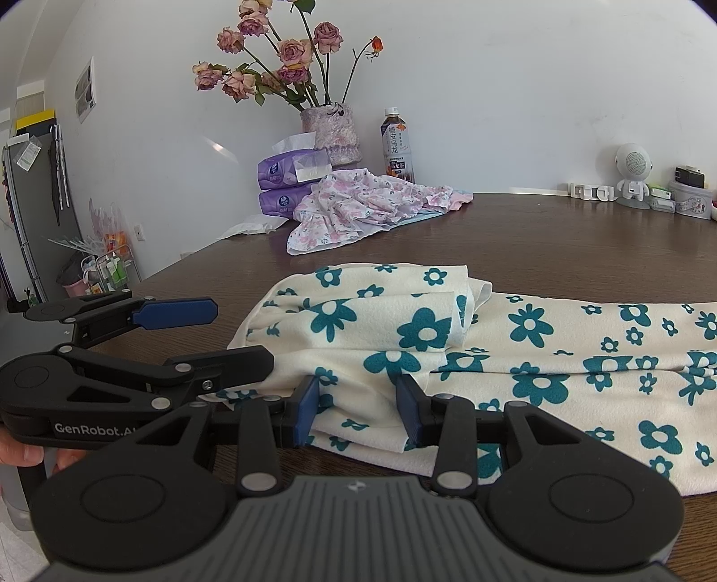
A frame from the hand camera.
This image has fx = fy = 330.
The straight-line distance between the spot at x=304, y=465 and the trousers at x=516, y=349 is 13.5 cm.
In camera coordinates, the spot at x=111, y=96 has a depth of 111.4 cm.
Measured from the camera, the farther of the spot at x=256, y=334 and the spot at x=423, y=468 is the spot at x=256, y=334.
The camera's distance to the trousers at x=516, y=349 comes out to 18.2 cm.
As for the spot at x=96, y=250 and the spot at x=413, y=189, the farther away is the spot at x=96, y=250.
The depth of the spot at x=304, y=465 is 14.5 cm.
